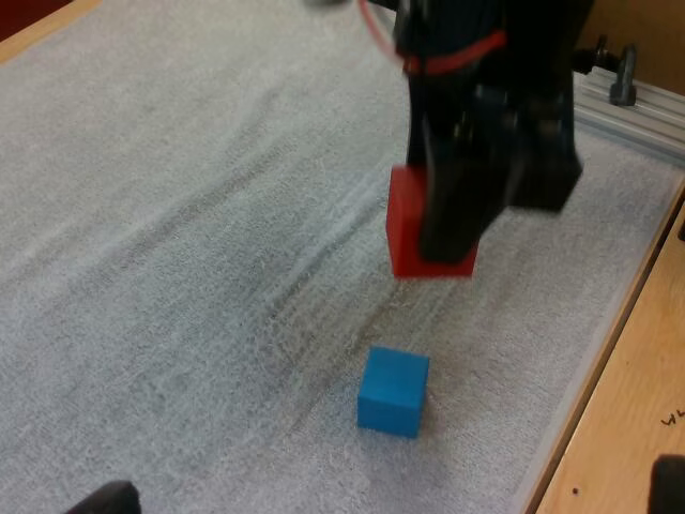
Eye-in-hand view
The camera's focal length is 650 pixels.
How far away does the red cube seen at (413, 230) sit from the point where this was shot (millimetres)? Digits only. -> 334
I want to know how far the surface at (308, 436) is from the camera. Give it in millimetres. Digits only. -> 461
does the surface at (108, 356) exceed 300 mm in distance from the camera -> yes
